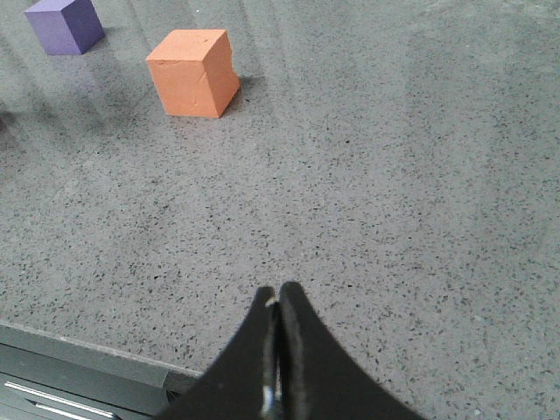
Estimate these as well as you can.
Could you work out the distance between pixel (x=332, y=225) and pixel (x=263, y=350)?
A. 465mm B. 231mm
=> B.
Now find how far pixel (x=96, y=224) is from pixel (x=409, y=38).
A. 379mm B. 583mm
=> A.
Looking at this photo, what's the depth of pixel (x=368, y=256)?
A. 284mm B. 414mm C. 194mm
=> A.
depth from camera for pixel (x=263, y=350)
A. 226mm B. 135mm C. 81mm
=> C.
